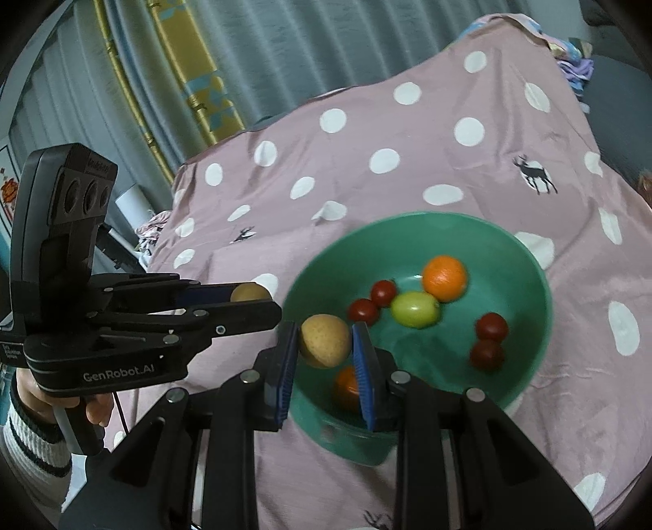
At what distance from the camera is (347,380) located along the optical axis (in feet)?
0.568

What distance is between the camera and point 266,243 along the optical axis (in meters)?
0.410

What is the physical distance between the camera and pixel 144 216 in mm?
1054

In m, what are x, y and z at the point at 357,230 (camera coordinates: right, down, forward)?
(0.030, -0.035, 0.246)

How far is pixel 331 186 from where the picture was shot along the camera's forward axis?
1.716ft

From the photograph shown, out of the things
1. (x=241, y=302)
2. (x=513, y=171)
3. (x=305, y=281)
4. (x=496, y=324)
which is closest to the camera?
(x=241, y=302)

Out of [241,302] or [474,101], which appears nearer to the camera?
[241,302]

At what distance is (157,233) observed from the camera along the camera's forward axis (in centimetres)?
74.7

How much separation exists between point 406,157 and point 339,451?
52.0 cm

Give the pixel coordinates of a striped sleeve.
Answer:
[33,428]

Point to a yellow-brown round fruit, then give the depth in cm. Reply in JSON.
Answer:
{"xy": [325, 341], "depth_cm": 10.7}

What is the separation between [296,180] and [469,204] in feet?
1.367

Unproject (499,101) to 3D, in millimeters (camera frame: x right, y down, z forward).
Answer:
(344, -329, 326)

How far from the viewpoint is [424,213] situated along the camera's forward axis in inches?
9.00

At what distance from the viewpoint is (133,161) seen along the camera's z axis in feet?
3.278

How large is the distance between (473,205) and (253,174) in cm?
55.4

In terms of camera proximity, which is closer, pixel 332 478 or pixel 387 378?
pixel 387 378

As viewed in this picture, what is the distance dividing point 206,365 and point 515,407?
345 mm

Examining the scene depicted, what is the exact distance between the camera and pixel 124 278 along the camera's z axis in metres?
0.132
